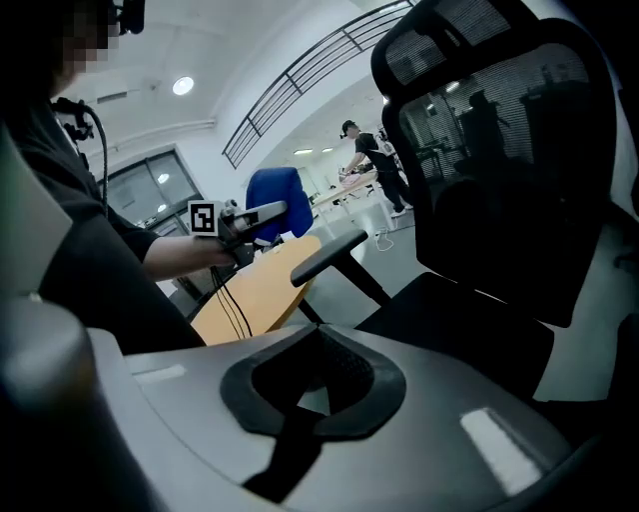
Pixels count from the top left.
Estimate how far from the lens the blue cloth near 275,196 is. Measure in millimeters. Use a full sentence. The camera sees the blue cloth near 275,196 at a depth of 269 mm.
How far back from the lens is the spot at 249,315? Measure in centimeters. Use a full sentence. Seen from the camera, the spot at 249,315 lies at a depth of 48.3 cm.
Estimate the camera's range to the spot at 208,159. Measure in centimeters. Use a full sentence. Along the camera's viewing axis, the spot at 208,159 is 354.4 cm out.
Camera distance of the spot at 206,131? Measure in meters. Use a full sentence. The spot at 206,131 has a depth from the camera of 3.424 m.
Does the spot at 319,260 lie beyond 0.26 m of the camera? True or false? true
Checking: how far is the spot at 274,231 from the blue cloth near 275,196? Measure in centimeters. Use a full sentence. In the real scene, the spot at 274,231 and the blue cloth near 275,196 are separated by 6.8 cm, point to point.
